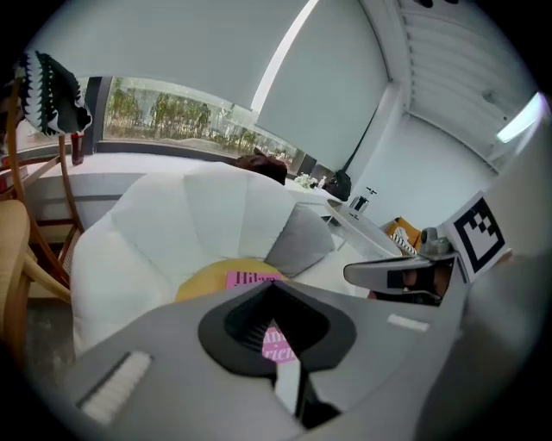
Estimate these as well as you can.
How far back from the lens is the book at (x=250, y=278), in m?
I'd estimate 0.348 m.
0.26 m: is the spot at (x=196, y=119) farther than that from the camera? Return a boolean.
true
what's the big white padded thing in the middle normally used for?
It's an armchair, used for sitting on.
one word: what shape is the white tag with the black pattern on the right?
Square
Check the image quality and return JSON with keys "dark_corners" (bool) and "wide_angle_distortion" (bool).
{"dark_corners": true, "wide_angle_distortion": true}
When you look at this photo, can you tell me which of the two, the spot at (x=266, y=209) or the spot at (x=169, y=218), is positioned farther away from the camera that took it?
Looks like the spot at (x=266, y=209).
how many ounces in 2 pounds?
There are 32 ounces in 2 pounds.
